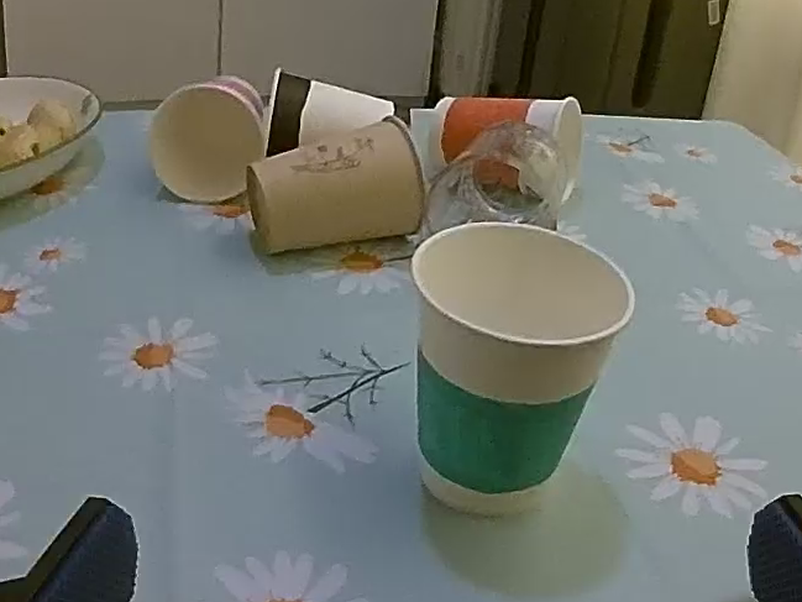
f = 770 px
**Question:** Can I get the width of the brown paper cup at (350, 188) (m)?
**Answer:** 0.055 meters

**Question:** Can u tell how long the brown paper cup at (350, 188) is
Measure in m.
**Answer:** 0.093 meters

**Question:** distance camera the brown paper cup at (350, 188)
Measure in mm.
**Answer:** 398 millimeters

